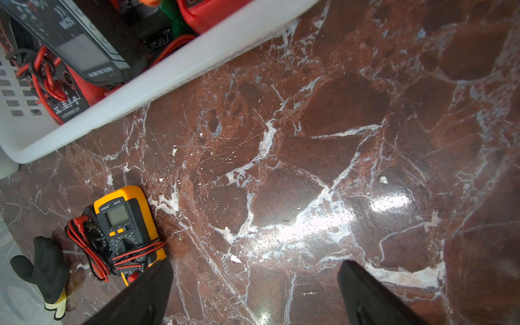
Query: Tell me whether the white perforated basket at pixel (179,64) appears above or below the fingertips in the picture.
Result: Above.
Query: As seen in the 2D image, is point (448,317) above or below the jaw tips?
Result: Below.
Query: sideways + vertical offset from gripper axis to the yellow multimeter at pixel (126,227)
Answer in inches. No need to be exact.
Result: Left by 7 in, down by 4 in.
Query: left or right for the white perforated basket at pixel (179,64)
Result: Left.
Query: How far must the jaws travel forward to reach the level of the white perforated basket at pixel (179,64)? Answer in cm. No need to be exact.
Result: About 4 cm.
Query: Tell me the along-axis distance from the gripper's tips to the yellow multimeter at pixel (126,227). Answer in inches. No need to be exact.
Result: About 5 in.
